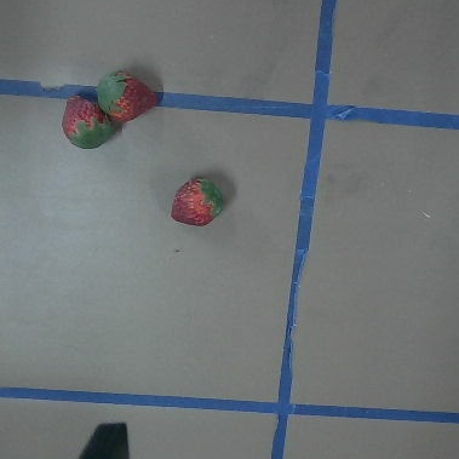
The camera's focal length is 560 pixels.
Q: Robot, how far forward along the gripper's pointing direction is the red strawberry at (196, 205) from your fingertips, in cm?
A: Approx. 22.0 cm.
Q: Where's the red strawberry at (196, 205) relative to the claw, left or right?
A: Left.
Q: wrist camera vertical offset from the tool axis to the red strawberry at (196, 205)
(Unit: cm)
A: 5.2 cm up.
